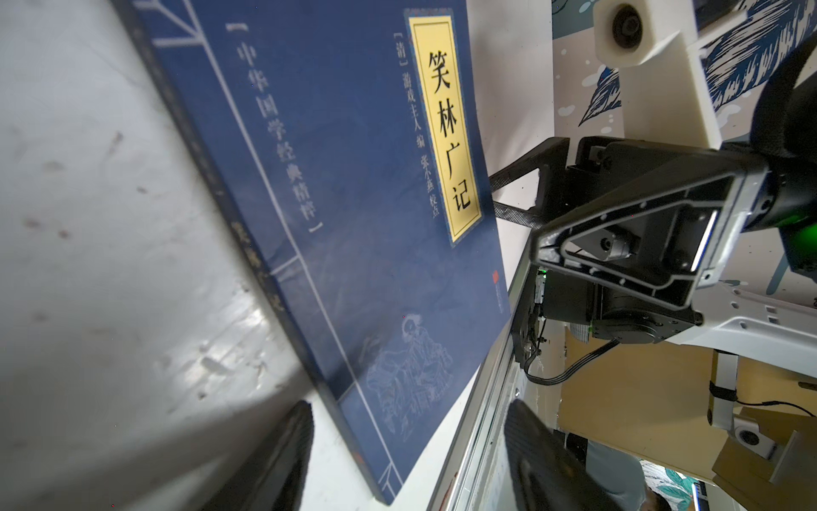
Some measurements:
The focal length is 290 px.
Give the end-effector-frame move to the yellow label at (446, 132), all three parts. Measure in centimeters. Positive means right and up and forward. [2.1, 7.3, 8.4]
